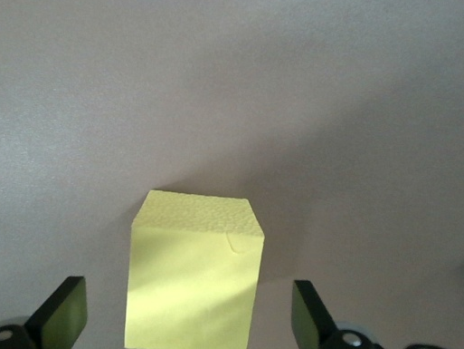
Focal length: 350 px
### State the up/down offset of the yellow block at 195,245 from the gripper's pointing line in the gripper frame. [centimeters]
Up: 2.7 cm

### Where is the yellow block at 195,245 left-right relative to the gripper fingers, and how far, in centimeters?
Right: 0.3 cm

### How far is the yellow block at 195,245 from me, looking through this camera, in centimeters?
15.7 cm

